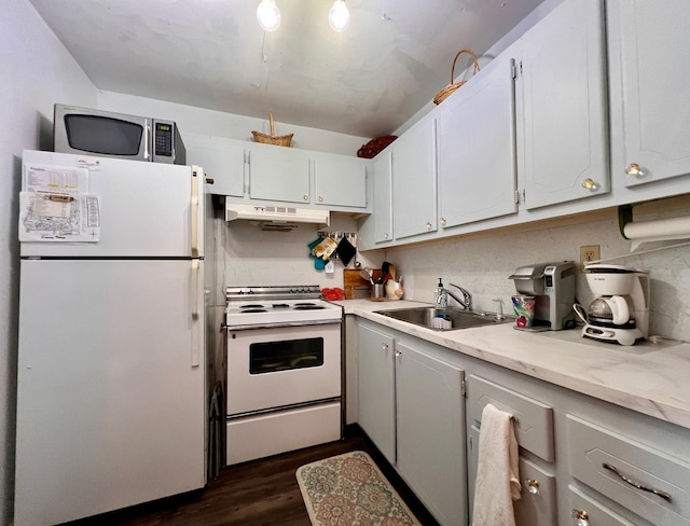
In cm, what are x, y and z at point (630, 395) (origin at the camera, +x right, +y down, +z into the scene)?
(62, 29, 58)

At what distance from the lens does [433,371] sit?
1.21 m

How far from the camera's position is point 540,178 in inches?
42.3

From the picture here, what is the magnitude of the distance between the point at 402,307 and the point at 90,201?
6.23ft

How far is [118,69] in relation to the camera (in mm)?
1789

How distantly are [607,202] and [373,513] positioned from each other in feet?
5.53

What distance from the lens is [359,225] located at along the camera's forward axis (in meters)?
2.67

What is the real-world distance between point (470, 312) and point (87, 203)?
2.19m

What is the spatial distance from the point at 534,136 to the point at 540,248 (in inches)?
22.7

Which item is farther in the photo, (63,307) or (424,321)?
(424,321)

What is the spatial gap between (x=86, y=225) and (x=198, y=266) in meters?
0.52

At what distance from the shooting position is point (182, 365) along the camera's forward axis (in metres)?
1.42

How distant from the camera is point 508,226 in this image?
131 centimetres

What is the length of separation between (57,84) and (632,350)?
9.87 feet

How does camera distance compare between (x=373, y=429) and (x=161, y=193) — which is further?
(x=373, y=429)

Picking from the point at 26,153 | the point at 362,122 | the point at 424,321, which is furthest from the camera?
the point at 362,122

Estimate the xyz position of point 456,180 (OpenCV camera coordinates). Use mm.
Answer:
(618, -457, 1485)

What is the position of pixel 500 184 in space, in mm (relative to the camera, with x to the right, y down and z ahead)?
(721, -362, 1240)

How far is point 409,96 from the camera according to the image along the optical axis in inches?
82.3

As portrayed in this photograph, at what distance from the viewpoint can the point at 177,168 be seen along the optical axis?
4.75ft

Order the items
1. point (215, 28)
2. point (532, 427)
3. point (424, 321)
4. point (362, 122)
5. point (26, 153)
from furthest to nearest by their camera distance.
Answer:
point (362, 122)
point (424, 321)
point (215, 28)
point (26, 153)
point (532, 427)

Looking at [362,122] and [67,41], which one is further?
[362,122]

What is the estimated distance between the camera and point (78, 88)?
1748 mm
